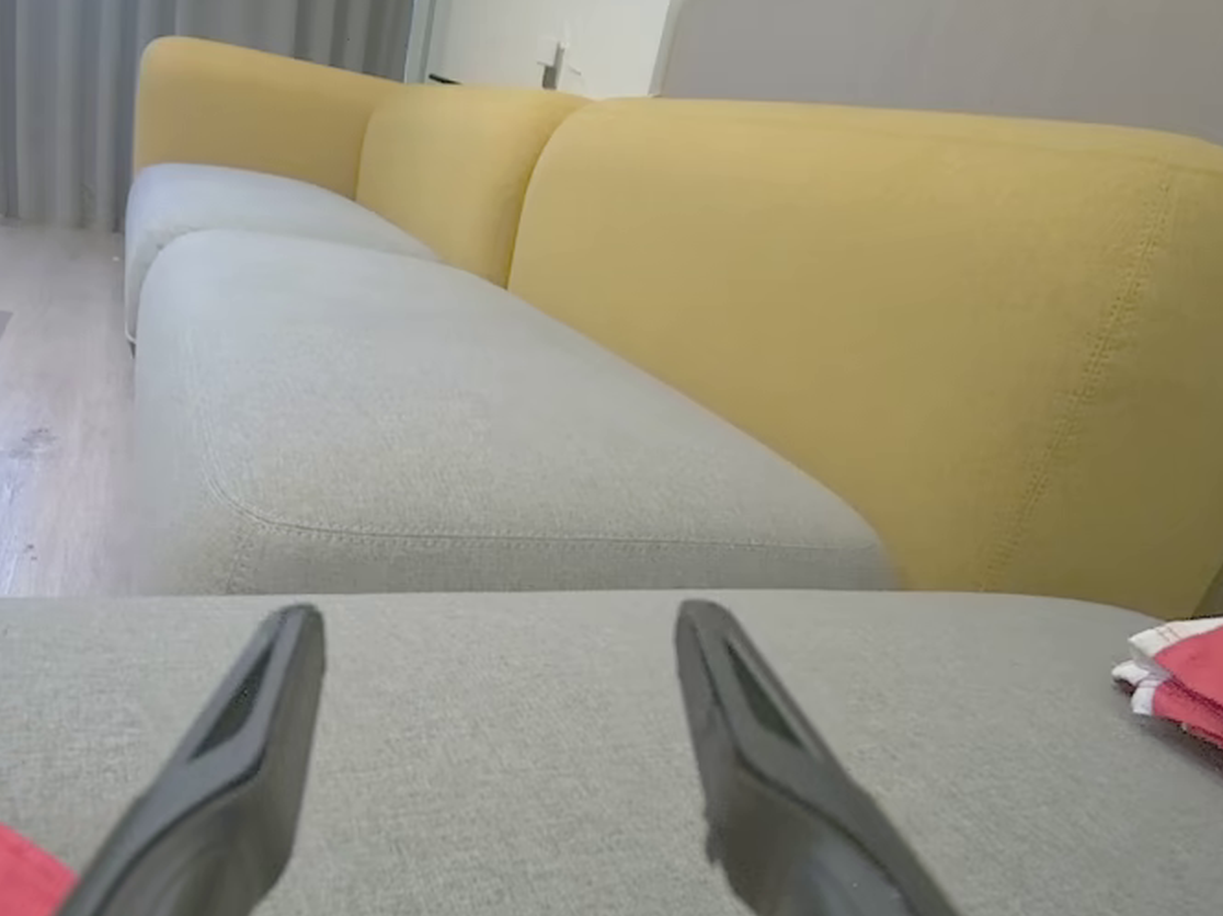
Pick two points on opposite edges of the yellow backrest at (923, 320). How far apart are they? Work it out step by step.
Physical size ≈ 41.5 cm
Endpoints: (897, 561), (947, 115)
Apparent size = √((947 − 897)² + (561 − 115)²) = 449 px
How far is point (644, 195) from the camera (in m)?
1.203
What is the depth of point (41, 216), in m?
3.151
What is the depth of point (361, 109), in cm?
250.9
